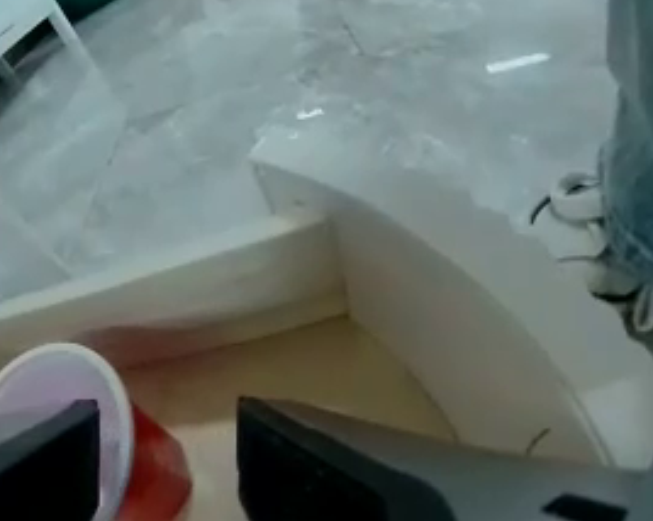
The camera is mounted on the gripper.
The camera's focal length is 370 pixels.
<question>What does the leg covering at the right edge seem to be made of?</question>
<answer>Blue denim.</answer>
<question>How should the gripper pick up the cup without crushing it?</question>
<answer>Grip its sides gently and keep it upright.</answer>
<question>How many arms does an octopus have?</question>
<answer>Eight.</answer>
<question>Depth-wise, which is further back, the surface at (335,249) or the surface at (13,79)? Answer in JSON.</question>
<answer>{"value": "surface at (13,79)"}</answer>
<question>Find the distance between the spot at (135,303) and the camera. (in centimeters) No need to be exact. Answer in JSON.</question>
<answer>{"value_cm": 14}</answer>
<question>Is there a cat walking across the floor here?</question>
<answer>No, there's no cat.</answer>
